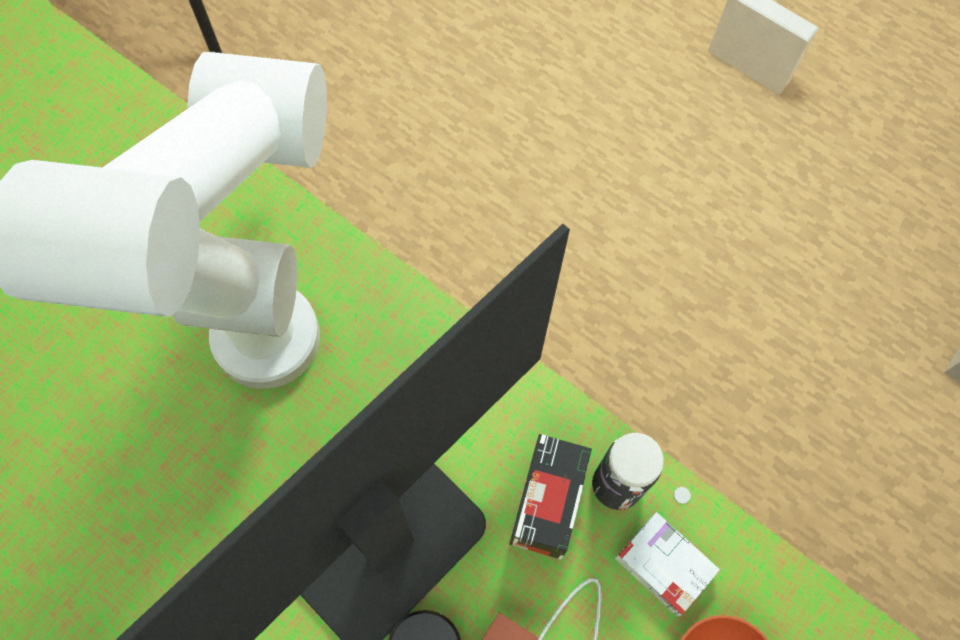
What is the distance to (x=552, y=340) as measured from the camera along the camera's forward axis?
197.3 cm

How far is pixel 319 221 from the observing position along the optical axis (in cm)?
125.9

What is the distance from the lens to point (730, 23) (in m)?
2.133

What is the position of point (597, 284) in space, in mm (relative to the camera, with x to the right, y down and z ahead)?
(260, -79, 2023)

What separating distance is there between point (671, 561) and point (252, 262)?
1.926ft

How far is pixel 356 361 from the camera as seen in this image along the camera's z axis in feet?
3.888

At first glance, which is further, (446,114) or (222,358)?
(446,114)

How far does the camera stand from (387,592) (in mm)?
1070

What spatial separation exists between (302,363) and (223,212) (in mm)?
266

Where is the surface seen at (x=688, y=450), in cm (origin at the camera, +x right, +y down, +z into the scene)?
(43.1, 27.0, 188.7)

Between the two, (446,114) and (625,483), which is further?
(446,114)

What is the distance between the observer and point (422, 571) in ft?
3.541

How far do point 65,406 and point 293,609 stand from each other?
39.3cm

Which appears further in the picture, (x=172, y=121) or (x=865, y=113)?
(x=865, y=113)

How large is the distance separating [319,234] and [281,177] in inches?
4.21

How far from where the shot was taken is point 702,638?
3.459ft

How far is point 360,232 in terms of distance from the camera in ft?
4.114

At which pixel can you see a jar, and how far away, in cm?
(627, 471), 99.1 cm
